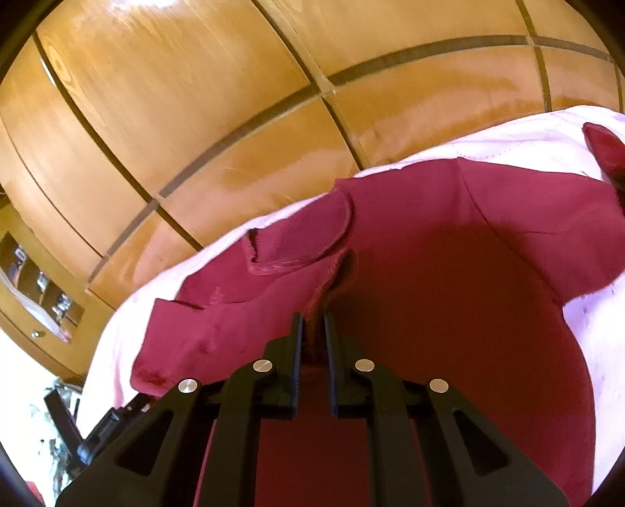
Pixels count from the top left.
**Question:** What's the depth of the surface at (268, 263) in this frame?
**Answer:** It's about 23.6 centimeters away.

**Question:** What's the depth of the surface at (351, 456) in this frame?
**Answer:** It's about 9.9 centimeters away.

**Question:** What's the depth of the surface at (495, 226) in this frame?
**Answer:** It's about 13.5 centimeters away.

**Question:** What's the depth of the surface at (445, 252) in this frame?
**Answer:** It's about 14.8 centimeters away.

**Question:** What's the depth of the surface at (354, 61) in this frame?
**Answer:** It's about 21.7 centimeters away.

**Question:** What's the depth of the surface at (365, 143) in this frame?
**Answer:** It's about 30.5 centimeters away.

